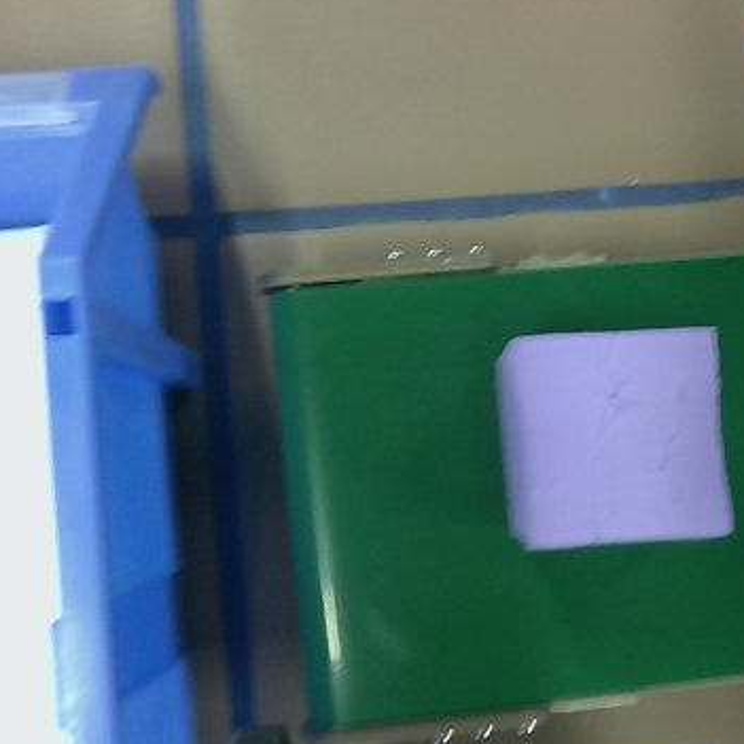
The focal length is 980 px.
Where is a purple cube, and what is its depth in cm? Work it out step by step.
Pixel: (613, 439)
Edges: (503, 444), (719, 430)
Size in the image = sqrt((719 - 503)**2 + (444 - 430)**2) = 216 px
True size ~ 7.2 cm
Depth = focal length * true size / size in the image = 980 * 7.2 / 216 = 32.7 cm
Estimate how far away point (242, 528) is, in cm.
39.1
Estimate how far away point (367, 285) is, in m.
0.332
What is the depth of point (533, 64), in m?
0.414
